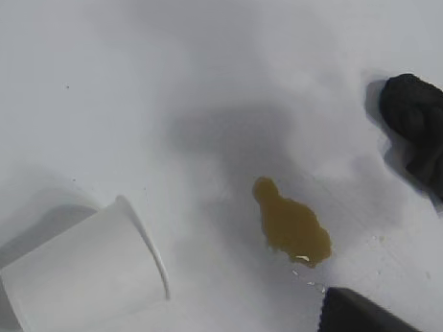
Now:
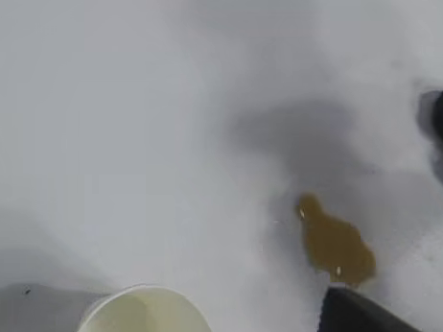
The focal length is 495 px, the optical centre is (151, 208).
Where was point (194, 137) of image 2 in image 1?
[153, 123]
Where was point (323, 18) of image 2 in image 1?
[274, 11]
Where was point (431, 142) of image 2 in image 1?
[379, 127]
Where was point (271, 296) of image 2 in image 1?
[233, 276]
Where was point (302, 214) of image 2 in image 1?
[260, 198]
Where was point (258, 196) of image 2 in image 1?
[217, 180]
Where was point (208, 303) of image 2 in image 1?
[171, 285]
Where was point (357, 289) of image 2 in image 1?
[314, 269]
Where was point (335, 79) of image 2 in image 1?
[287, 68]
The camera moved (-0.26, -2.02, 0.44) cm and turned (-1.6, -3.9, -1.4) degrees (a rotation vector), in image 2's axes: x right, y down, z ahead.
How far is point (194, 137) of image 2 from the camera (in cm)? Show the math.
Same point in image 1: (153, 123)
Lens distortion: small
With the camera's turn undone = (153, 123) rotated by (1.6, 3.9, 1.4) degrees = (189, 109)
Shift in y = 109 − 137 = -28 px
Pixels from centre = 109 − 208 = -99 px
Depth = (focal length × move down − pixels from centre × move ahead) ÷ shift = (495 × (-2.02) − (-99) × 0.44) ÷ (-28) = (-999.9 − (-43.56)) ÷ (-28) = -956.34 ÷ (-28) = 34.2 cm
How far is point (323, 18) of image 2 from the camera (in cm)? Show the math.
Same point in image 1: (274, 11)
Lens distortion: small
With the camera's turn undone = (274, 11) rotated by (1.6, 3.9, 1.4) degrees = (317, -6)
Shift in y = -6 − 18 = -24 px
Pixels from centre = -6 − 208 = -214 px
Depth = (focal length × move down − pixels from centre × move ahead) ÷ shift = (495 × (-2.02) − (-214) × 0.44) ÷ (-24) = (-999.9 − (-94.16)) ÷ (-24) = -905.74 ÷ (-24) = 37.7 cm
